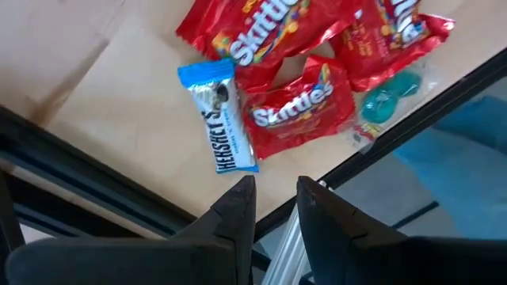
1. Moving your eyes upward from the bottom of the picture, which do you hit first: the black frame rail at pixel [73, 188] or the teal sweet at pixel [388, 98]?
the black frame rail
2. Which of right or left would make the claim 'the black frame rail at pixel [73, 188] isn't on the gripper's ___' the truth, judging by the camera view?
right
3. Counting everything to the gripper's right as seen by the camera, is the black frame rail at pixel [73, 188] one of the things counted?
no
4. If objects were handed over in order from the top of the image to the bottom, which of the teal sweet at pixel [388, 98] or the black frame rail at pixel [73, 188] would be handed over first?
the teal sweet
